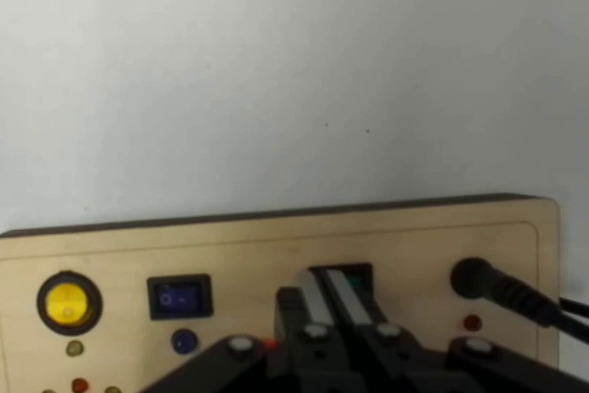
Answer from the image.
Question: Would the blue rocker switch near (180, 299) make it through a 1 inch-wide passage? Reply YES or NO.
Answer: YES

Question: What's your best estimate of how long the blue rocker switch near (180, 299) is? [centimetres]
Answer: Looks like 2.1 centimetres.

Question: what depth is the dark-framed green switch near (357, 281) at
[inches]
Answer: The dark-framed green switch near (357, 281) sits about 6.7 inches away.

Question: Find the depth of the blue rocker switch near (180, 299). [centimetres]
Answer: Depth: 17.3 centimetres.

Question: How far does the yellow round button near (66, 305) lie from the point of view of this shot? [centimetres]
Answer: Its depth is about 17.6 centimetres.

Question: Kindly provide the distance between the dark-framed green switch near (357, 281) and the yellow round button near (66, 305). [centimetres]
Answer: It comes to 9.6 centimetres.

